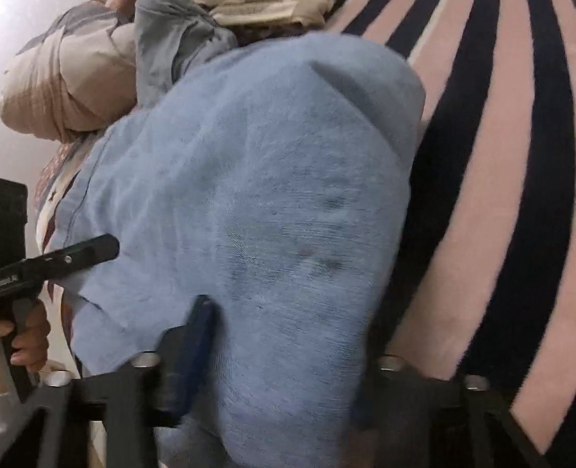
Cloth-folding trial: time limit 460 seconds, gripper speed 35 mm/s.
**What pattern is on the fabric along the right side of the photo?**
It has wide stripes of black and pale pinkish beige.

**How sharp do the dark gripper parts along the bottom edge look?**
They look blurry and out of focus.

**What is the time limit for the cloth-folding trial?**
The time limit is 460 seconds.

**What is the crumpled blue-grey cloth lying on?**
It is lying on a striped fabric surface.

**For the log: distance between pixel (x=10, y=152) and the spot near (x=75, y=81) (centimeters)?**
171.1 cm

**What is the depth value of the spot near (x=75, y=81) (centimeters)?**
42.2 cm

